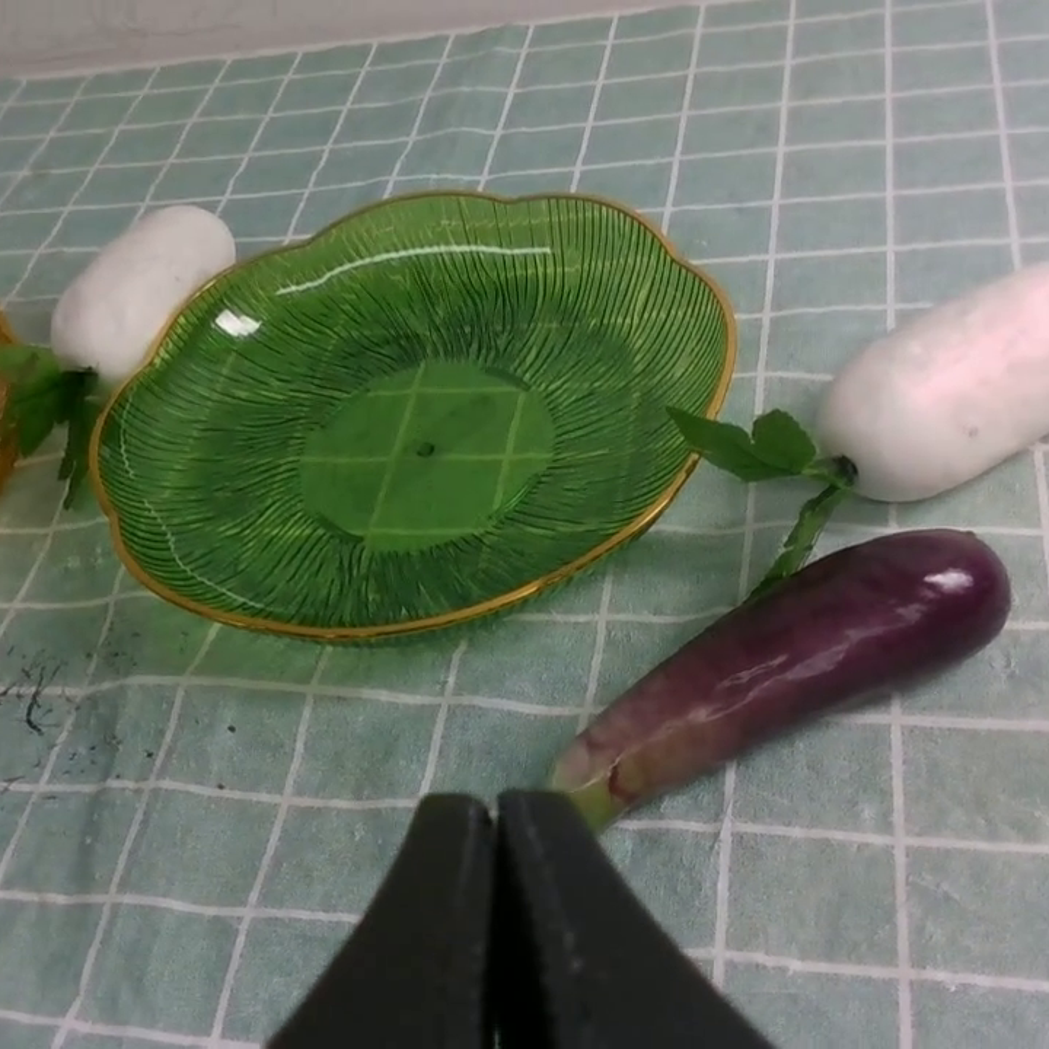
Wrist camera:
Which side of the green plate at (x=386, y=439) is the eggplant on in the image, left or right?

Right.

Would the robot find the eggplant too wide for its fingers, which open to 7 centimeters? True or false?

False.

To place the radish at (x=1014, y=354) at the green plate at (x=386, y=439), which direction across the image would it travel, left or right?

Left.

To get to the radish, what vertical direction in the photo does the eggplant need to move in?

Up.

